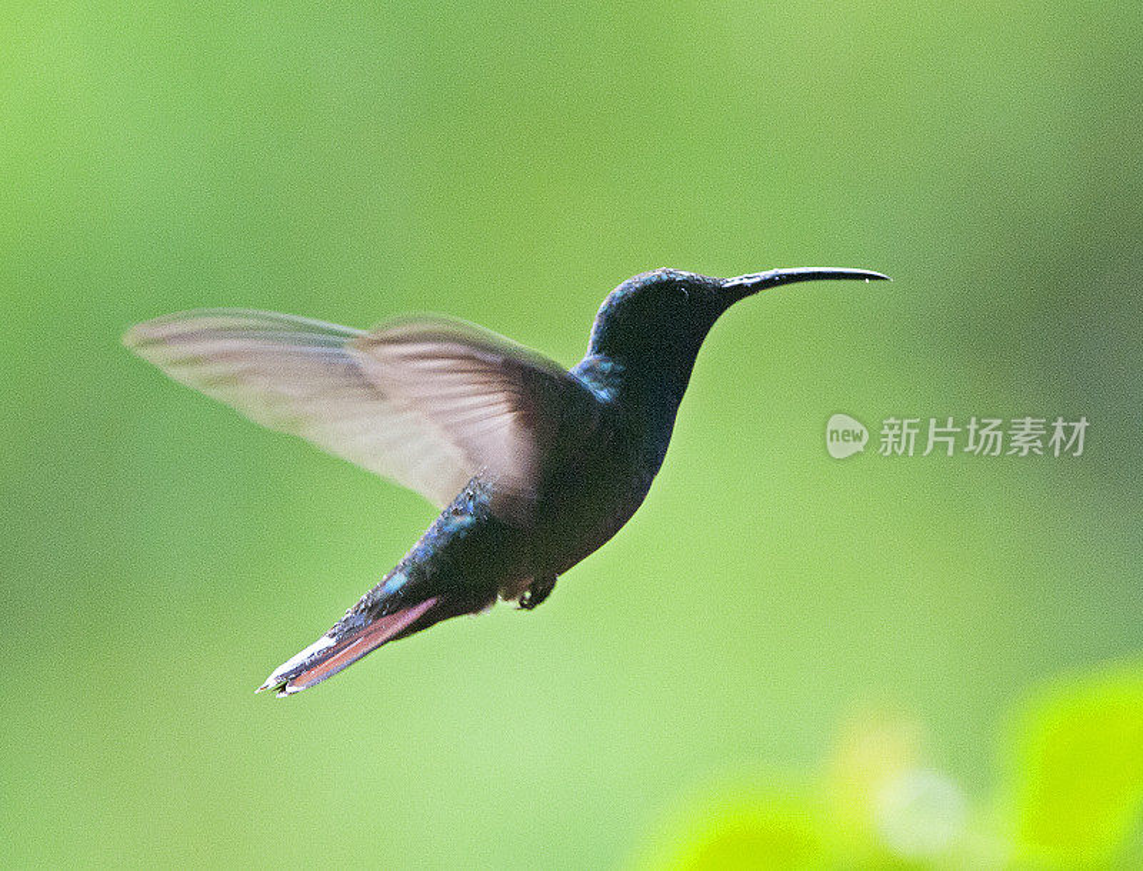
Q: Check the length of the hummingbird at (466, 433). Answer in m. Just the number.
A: 0.114
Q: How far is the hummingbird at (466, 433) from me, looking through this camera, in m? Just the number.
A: 0.289
